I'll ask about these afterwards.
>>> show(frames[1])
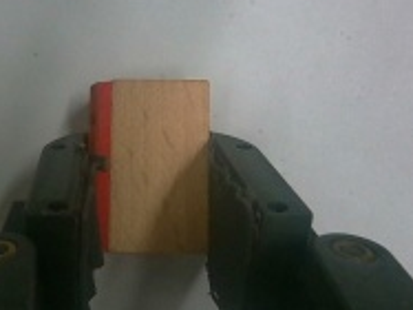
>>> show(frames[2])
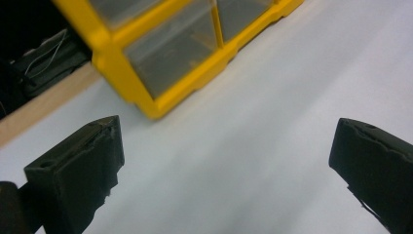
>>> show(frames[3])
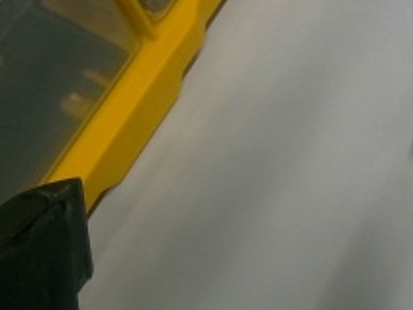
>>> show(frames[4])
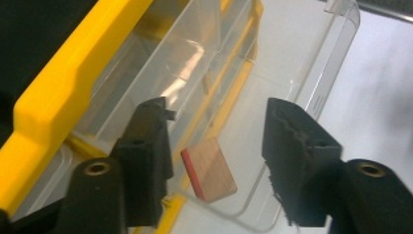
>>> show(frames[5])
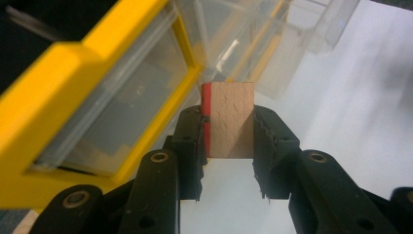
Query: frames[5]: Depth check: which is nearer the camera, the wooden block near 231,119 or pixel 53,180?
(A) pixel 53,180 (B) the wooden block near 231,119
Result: B
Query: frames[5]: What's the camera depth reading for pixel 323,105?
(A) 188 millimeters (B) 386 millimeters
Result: B
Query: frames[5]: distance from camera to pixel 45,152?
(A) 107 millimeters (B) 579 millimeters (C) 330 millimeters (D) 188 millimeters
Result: A
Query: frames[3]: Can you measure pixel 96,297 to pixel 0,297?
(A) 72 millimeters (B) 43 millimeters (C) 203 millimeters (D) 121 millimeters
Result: D
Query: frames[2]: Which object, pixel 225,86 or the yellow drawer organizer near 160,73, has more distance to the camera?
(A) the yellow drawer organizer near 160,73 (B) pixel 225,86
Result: B
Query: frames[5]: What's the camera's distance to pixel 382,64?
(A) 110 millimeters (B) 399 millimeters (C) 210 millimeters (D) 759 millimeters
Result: B
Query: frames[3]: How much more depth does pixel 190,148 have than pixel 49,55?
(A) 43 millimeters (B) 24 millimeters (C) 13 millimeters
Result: A
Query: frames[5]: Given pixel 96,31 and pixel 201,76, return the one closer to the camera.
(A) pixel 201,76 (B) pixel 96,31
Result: B
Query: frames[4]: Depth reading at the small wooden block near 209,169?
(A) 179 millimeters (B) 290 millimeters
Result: A
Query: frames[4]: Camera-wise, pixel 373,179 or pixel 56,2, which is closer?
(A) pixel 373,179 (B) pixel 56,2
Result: A
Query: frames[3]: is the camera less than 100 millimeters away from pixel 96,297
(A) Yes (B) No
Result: B
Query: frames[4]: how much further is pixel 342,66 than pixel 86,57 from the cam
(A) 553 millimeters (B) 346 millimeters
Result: B
